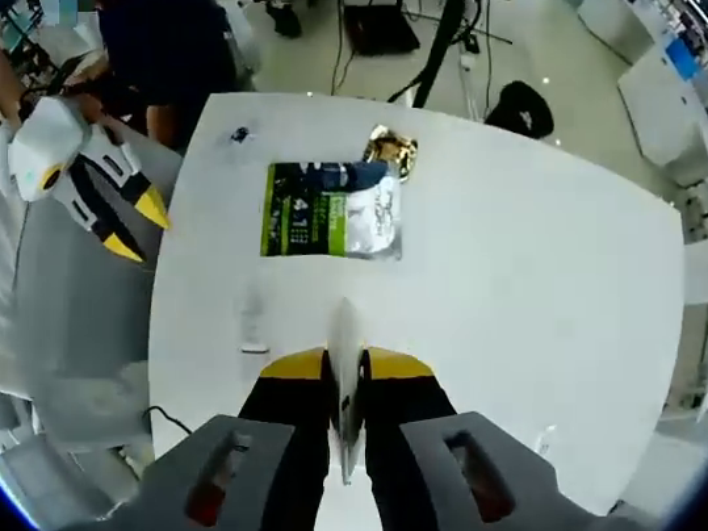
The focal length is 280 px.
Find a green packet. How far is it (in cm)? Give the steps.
Pixel: (325, 208)
Endpoints: (264, 210), (399, 210)
Span in the image = 399 - 264 = 135 px
True span ≈ 15.5 cm
Distance from the camera = focal length × true span / span in the image = 280 × 15.5 / 135 = 32.1 cm
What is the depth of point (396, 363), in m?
0.090
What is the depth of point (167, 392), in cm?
26.2
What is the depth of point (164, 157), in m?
0.314
